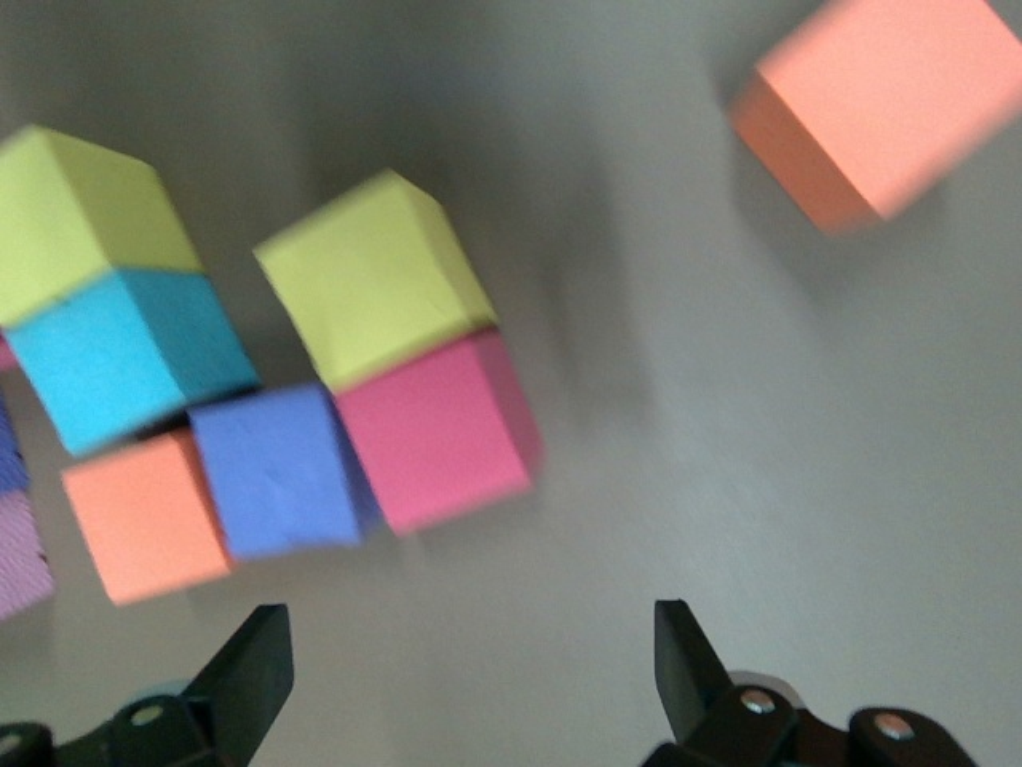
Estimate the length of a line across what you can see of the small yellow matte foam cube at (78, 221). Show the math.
Real span ≈ 6.0 cm
Opposite edges: (52, 132), (95, 277)
Apparent span = √((95 - 52)² + (277 - 132)²) = 151 px
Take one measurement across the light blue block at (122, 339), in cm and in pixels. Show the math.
Real span ≈ 6.0 cm
Opposite edges: (94, 283), (164, 419)
Apparent span = √((164 - 94)² + (419 - 283)²) = 153 px
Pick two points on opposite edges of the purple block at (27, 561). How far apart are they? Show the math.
Real span ≈ 5.7 cm
Opposite edges: (27, 499), (27, 608)
Apparent span = 608 - 499 = 109 px
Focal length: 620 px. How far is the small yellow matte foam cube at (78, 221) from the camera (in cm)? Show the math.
Distance = focal length × real span / apparent span = 620 × 6.0 / 151 = 24.6 cm
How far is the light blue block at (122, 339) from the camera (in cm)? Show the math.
Distance = focal length × real span / apparent span = 620 × 6.0 / 153 = 24.3 cm
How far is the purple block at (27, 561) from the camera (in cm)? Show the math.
Distance = focal length × real span / apparent span = 620 × 5.7 / 109 = 32.4 cm
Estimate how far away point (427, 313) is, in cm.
22.6
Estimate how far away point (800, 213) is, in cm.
26.1
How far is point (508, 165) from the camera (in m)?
0.275
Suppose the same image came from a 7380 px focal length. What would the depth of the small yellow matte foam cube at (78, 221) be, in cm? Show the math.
Distance = focal length × real span / apparent span = 7380 × 6.0 / 151 = 293.2 cm
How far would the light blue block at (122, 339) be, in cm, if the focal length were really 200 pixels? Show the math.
Distance = focal length × real span / apparent span = 200 × 6.0 / 153 = 7.8 cm
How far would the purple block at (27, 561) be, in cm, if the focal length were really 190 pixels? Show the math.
Distance = focal length × real span / apparent span = 190 × 5.7 / 109 = 9.9 cm
